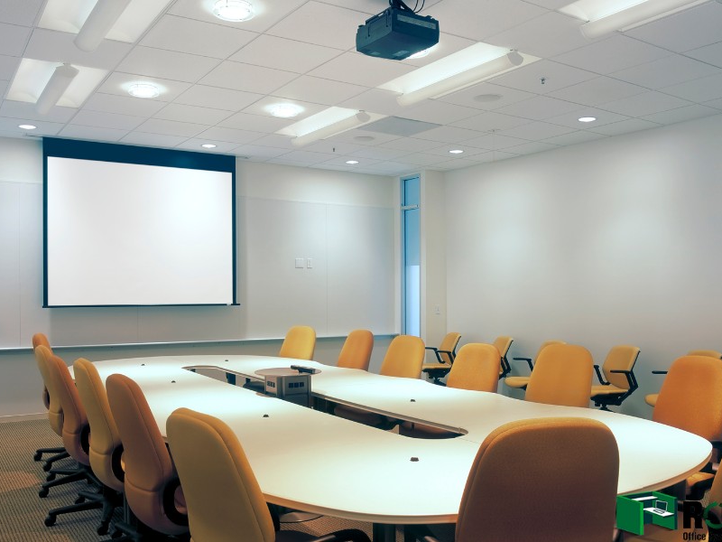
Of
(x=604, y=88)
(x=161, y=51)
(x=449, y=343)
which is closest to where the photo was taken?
(x=161, y=51)

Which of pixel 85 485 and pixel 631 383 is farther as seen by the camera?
pixel 631 383

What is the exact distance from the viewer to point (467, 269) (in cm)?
909

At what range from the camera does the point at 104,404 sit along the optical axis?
11.0 feet

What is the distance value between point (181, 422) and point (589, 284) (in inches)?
248

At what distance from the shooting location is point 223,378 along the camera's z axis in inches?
349

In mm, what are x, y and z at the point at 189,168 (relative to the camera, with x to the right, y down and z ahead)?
(-2157, -1292, 8159)

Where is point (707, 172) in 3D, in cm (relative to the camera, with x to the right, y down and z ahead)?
(334, -95, 629)

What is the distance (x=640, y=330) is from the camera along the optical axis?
22.6 feet

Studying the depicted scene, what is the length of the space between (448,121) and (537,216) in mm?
2206

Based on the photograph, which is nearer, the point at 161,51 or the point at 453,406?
the point at 453,406

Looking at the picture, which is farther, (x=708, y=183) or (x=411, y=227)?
(x=411, y=227)

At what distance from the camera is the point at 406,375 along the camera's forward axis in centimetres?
546

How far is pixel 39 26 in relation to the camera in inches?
165

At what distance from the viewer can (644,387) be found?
268 inches

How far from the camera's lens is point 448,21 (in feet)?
13.5

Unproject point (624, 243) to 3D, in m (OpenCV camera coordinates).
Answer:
(2.85, -0.30, 7.06)

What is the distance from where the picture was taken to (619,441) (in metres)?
2.96

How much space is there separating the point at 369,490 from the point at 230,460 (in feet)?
1.97

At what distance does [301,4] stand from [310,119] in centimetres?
329

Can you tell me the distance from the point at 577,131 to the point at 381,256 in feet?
12.3

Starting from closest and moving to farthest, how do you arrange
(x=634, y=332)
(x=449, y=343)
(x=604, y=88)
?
(x=604, y=88) < (x=634, y=332) < (x=449, y=343)

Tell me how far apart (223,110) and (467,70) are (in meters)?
2.41
